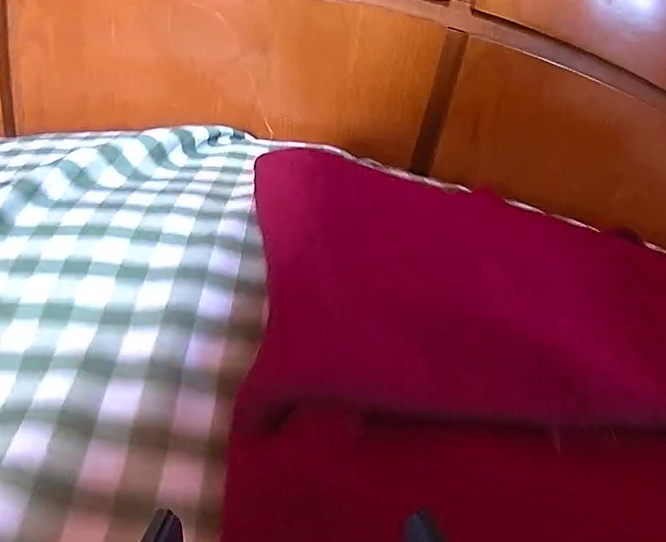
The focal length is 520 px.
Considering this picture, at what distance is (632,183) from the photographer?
1.589ft

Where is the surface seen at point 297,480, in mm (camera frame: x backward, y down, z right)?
(-159, 68, -11)

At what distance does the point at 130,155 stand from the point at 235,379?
20.6cm

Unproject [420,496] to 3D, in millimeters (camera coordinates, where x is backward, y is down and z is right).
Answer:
(-161, 74, 31)

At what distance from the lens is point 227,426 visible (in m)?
0.186

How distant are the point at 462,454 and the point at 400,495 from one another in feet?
0.104

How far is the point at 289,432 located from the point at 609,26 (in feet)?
1.507

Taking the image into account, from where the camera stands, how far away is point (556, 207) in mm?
504

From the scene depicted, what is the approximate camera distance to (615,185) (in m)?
0.488

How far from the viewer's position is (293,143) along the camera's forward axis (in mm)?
447

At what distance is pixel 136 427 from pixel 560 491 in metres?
0.162

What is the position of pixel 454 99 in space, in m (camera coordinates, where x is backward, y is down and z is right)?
(-0.448, -0.160, 0.111)

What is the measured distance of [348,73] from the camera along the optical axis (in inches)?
17.18

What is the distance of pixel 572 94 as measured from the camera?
1.437ft

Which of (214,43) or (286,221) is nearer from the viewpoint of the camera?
(286,221)

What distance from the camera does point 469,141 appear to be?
18.50 inches

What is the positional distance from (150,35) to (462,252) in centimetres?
33.2

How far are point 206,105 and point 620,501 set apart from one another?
43.2cm

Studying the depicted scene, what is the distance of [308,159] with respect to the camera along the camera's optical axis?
29.8cm

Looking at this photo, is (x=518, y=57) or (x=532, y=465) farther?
(x=518, y=57)

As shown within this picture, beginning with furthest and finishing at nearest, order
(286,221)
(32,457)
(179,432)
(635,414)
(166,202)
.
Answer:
(166,202)
(286,221)
(635,414)
(179,432)
(32,457)

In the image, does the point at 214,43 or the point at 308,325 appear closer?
the point at 308,325

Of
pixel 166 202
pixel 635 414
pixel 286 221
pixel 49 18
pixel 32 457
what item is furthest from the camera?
pixel 49 18
